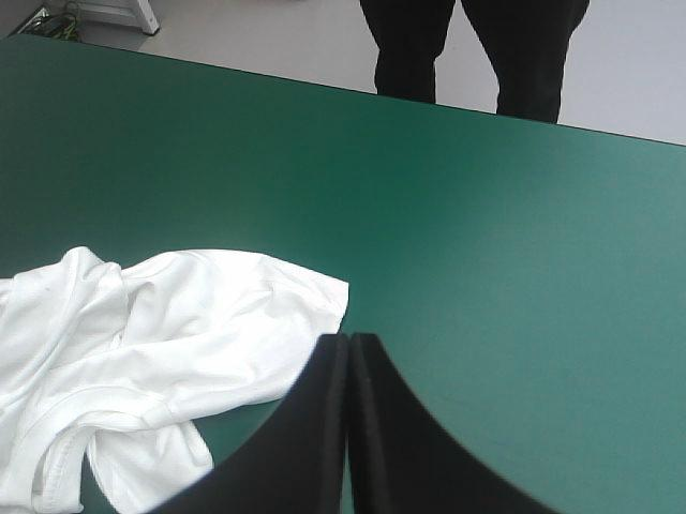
<question>Please tell me the depth of the spot at pixel <139, 63> as seen from the camera. Reply in plain English.</question>
<answer>The range from the camera to the spot at pixel <139, 63> is 769 mm.</answer>
<question>How far off is the spot at pixel <457, 274> from whoever took this picture? Reply in plain English.</question>
<answer>The spot at pixel <457, 274> lies at roughly 508 mm from the camera.</answer>
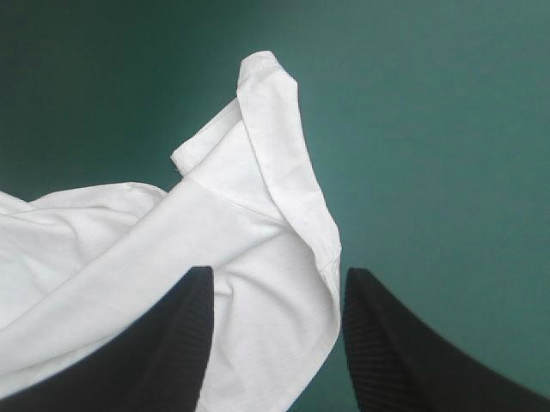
<question>Please tell me the depth of the spot at pixel <437, 357> as seen from the camera. Reply in plain English.</question>
<answer>The range from the camera to the spot at pixel <437, 357> is 76 mm.</answer>
<question>How far off is the spot at pixel <485, 139> from whoever took this picture? Reply in plain English.</question>
<answer>The spot at pixel <485, 139> lies at roughly 368 mm from the camera.</answer>
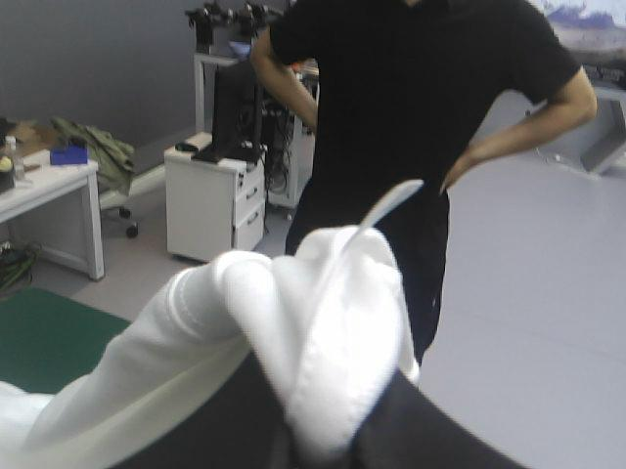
<question>Please tell me the depth of the spot at pixel <148, 59> as seen from the camera. Reply in plain English.</question>
<answer>The range from the camera to the spot at pixel <148, 59> is 3521 mm.</answer>
<question>How far off is the spot at pixel <579, 279> from whoever took this picture? Reply in plain English.</question>
<answer>The spot at pixel <579, 279> lies at roughly 2950 mm from the camera.</answer>
